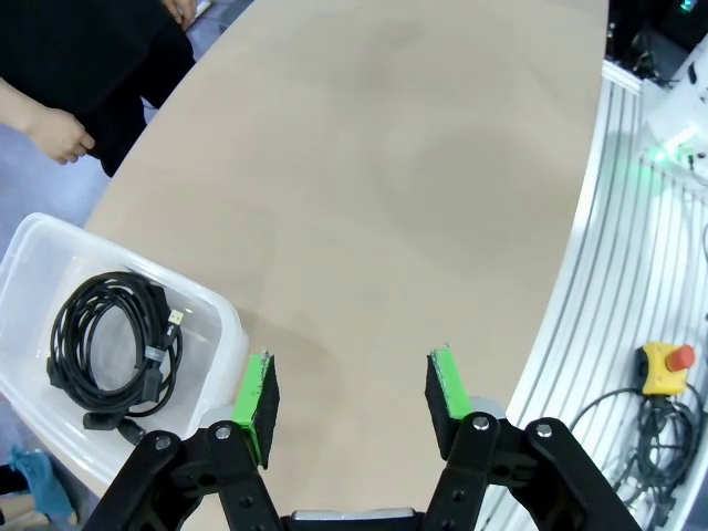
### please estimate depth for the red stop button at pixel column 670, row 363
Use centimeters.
Its depth is about 45.8 cm.

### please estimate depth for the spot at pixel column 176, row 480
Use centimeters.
Its depth is about 9.0 cm.

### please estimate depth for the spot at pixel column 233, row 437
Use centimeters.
Its depth is about 9.7 cm.

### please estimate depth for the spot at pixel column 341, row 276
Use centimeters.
Its depth is about 44.7 cm.

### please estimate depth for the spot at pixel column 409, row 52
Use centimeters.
Its depth is about 53.0 cm.

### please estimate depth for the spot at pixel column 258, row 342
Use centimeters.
Its depth is about 43.1 cm.

